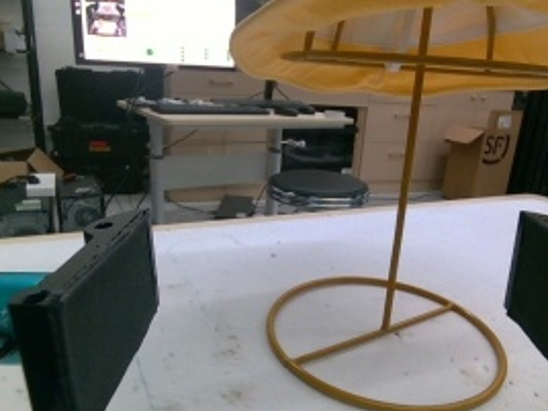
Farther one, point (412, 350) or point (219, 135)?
Point (219, 135).
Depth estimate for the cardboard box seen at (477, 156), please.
2.722 metres.
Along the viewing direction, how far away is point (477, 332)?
0.315 metres.
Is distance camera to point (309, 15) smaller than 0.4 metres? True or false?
True.
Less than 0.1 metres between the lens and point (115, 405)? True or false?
False.
